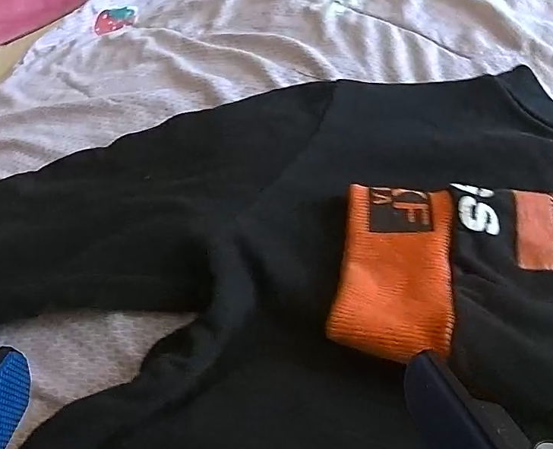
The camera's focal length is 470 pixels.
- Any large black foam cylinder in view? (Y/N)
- N
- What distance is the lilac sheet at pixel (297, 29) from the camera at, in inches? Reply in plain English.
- Roughly 14.4 inches.
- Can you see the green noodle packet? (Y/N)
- N
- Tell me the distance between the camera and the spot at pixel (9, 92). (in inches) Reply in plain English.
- Close to 15.4 inches.
